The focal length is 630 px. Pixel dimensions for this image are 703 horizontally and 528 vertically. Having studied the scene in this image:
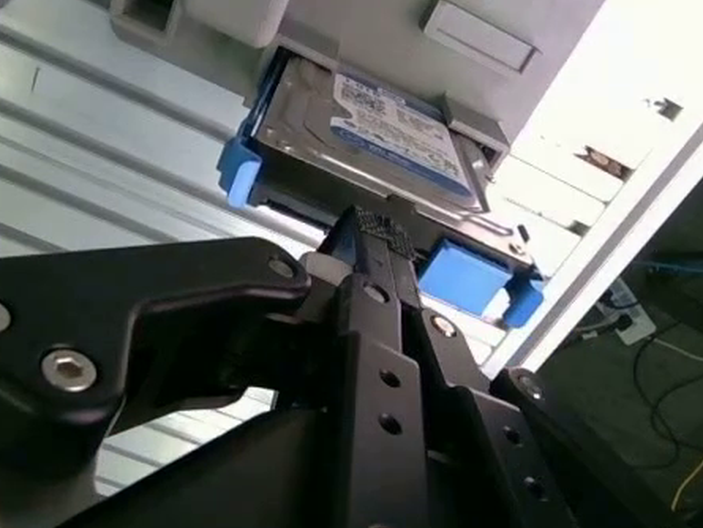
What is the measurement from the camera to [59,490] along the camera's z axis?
0.219 feet

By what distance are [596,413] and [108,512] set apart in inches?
65.09

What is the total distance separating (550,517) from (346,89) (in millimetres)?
229

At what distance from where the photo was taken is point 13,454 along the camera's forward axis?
6.5 centimetres

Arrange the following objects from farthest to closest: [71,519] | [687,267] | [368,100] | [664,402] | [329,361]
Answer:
[664,402] > [687,267] > [368,100] > [329,361] > [71,519]

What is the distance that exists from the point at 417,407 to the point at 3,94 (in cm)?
34.4

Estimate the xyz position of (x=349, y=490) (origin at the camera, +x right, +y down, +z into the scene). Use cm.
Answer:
(0.0, 2.5, 6.8)

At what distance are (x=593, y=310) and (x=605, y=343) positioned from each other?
0.372ft

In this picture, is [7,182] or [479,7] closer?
[479,7]

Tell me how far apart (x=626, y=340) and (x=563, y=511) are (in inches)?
57.64

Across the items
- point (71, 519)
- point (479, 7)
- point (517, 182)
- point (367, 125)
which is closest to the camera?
point (71, 519)

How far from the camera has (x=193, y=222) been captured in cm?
38.3

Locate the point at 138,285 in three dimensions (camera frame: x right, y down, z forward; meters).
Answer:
(-0.030, 0.003, 0.087)

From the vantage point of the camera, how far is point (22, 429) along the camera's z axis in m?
0.064

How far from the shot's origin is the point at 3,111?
1.139ft

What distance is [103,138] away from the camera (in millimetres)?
355

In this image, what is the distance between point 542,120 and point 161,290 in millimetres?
304

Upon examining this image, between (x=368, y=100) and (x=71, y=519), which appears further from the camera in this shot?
(x=368, y=100)

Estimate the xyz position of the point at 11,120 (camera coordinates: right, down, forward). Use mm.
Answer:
(-193, -82, 350)

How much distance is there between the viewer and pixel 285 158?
0.637 feet

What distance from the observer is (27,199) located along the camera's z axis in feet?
1.231

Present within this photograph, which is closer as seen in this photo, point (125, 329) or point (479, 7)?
point (125, 329)

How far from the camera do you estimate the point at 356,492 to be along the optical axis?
0.224 ft
